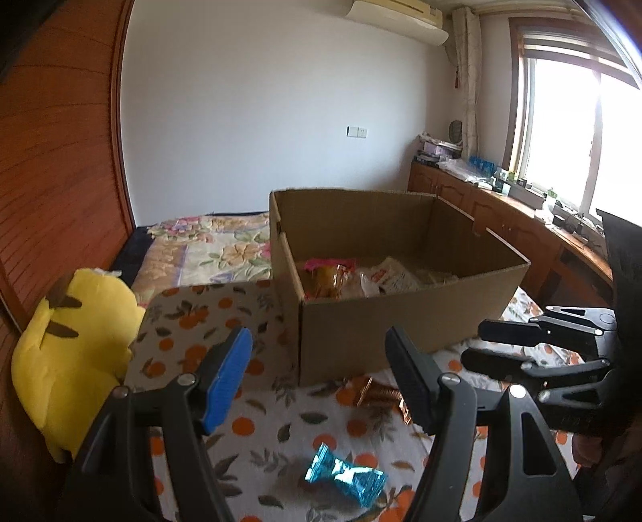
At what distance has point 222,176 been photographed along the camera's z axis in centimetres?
171.7

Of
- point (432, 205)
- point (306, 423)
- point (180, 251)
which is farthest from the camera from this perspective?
point (180, 251)

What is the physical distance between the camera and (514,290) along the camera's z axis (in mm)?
253

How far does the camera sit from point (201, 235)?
3.164 feet

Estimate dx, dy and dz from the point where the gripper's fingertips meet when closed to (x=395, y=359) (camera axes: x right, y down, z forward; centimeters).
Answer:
(3.2, 0.3, -3.7)

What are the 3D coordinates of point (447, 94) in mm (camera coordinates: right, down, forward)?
(1224, -1634, 1675)

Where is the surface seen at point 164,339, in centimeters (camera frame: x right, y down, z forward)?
(-19.0, 8.9, 25.1)

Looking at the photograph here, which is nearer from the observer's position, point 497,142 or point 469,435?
point 469,435

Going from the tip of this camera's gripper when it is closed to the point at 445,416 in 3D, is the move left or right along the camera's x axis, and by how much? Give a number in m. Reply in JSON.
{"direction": "right", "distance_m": 0.037}

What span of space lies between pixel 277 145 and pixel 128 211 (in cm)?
125.1

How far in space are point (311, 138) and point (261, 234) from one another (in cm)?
111.6

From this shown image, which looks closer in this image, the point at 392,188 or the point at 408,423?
the point at 408,423

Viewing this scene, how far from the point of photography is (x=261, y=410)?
7.89 inches

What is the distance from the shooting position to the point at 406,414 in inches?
8.01

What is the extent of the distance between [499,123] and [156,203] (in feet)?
9.382

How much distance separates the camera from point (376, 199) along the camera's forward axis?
0.383m

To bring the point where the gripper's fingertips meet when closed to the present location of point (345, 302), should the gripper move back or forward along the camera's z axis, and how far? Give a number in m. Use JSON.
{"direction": "forward", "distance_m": 0.031}

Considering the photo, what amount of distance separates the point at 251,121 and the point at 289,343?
5.837 ft

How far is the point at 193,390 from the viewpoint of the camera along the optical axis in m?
0.066

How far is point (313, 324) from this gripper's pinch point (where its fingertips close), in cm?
3.8

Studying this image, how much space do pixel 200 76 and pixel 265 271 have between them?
61.95 inches

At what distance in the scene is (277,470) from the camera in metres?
0.152

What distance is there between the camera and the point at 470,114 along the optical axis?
145.4 centimetres

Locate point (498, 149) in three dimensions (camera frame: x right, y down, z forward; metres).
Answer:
(1.436, -0.931, 1.412)

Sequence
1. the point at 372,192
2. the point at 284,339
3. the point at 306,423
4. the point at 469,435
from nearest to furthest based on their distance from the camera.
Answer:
the point at 469,435, the point at 306,423, the point at 284,339, the point at 372,192

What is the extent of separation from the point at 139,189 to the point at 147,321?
189.4cm

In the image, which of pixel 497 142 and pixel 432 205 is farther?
pixel 497 142
